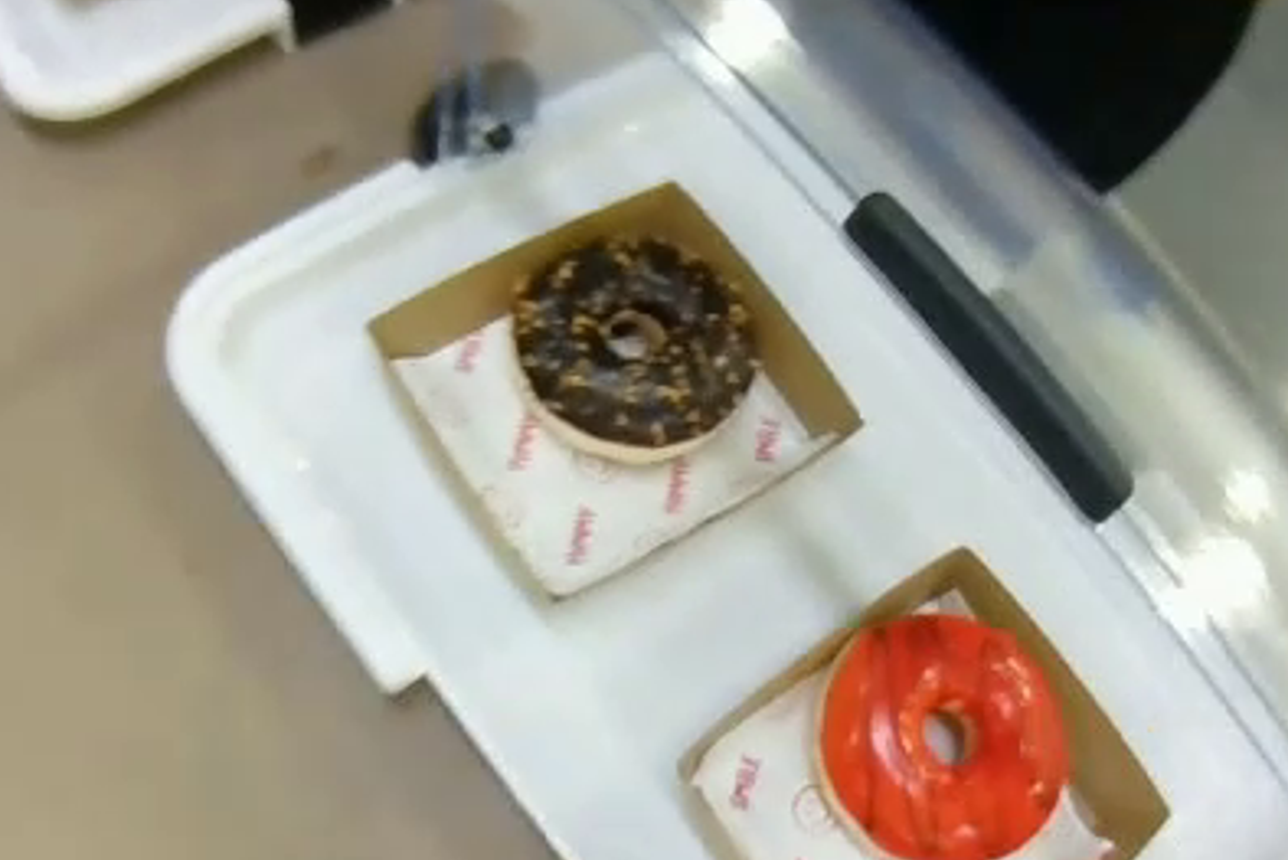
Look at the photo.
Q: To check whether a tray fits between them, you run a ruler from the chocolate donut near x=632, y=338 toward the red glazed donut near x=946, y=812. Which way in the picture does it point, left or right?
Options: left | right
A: right
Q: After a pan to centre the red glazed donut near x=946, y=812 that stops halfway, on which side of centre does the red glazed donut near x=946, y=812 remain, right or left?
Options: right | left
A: right
